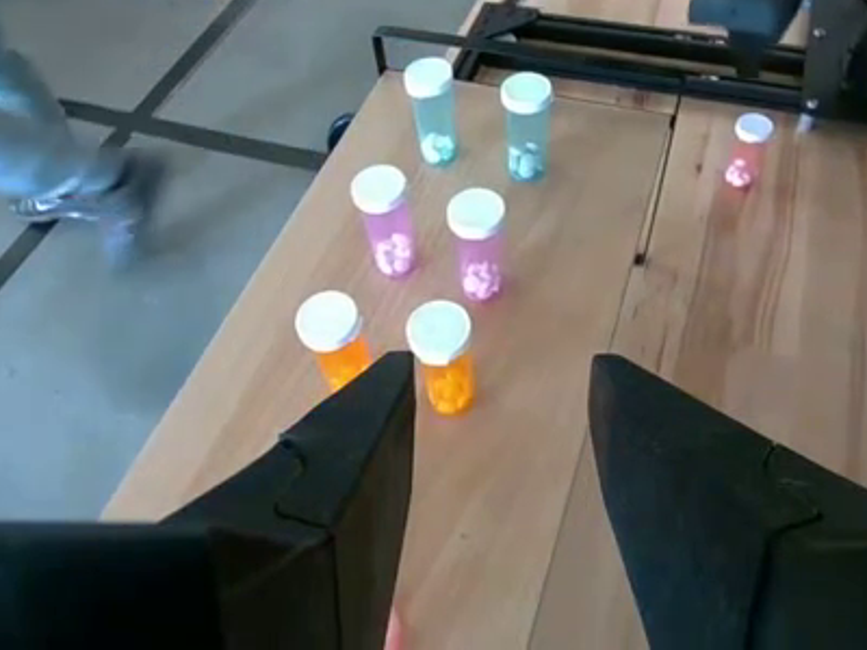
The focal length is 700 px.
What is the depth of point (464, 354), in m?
0.288
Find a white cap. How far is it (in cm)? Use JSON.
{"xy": [438, 321], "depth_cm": 28.6}
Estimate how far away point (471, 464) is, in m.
0.311
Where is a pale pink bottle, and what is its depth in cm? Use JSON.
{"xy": [382, 183], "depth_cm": 33.8}
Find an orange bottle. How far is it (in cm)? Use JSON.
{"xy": [328, 323], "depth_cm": 29.2}
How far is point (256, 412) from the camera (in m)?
0.335
